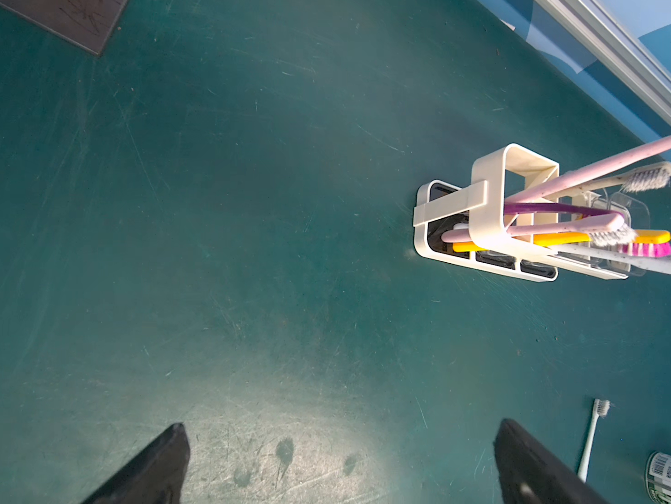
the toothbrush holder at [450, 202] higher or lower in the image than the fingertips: higher
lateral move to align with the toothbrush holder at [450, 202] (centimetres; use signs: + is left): -10
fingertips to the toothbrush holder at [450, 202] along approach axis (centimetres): 22
